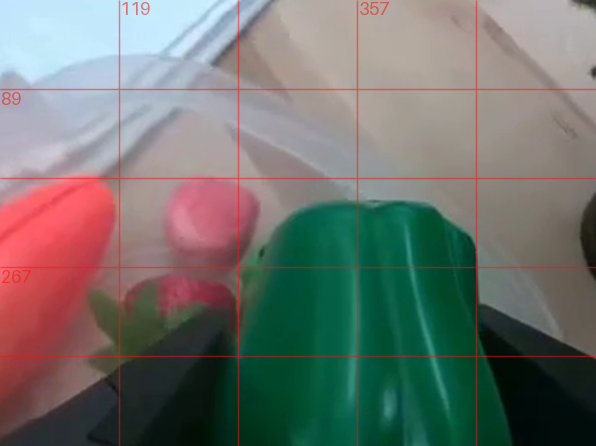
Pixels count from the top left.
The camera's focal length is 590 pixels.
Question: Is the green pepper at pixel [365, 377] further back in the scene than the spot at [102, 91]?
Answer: No

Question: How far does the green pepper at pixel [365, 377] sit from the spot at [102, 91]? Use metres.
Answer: Approx. 0.160 m

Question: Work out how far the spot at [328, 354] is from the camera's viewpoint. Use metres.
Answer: Approx. 0.078 m

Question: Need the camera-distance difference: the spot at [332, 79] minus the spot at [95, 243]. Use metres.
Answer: Approx. 0.077 m

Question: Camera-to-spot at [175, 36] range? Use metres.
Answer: Approx. 0.225 m

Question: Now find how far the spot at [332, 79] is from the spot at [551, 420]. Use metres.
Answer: Approx. 0.181 m

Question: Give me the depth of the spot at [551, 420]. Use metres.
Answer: Approx. 0.076 m

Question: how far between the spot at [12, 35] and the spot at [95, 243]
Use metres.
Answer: Approx. 0.108 m

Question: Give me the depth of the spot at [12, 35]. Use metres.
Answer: Approx. 0.217 m

